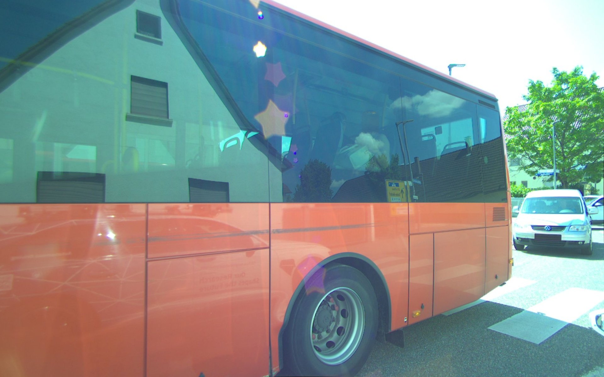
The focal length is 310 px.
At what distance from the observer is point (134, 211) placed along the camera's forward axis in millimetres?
1620

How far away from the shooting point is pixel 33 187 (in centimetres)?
143

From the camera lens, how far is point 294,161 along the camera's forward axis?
2385 millimetres

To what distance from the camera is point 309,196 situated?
7.54 ft

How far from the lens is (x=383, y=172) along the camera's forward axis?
2775mm

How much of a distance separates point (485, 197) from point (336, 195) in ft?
8.49

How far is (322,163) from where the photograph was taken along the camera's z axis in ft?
8.78

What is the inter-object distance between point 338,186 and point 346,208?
20cm

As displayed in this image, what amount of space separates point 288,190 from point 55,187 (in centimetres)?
129

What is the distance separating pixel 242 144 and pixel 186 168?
427 millimetres

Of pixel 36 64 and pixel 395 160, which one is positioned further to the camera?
pixel 395 160

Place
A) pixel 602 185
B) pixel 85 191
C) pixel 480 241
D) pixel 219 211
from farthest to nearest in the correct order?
pixel 602 185
pixel 480 241
pixel 219 211
pixel 85 191

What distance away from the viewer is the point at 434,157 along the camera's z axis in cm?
342

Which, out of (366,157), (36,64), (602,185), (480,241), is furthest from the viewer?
(602,185)

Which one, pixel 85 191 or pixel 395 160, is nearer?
pixel 85 191

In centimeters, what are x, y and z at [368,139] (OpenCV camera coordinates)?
(69, -53, 334)

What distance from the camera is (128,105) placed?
1.69 m

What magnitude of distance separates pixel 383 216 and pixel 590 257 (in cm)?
814

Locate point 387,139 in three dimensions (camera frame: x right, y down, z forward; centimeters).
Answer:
(80, -47, 299)

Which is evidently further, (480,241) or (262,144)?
(480,241)

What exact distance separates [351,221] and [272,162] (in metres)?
0.81

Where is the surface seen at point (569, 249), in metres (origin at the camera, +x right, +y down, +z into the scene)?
(7.40, 1.58, 8.65)

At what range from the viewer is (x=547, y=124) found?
21589mm
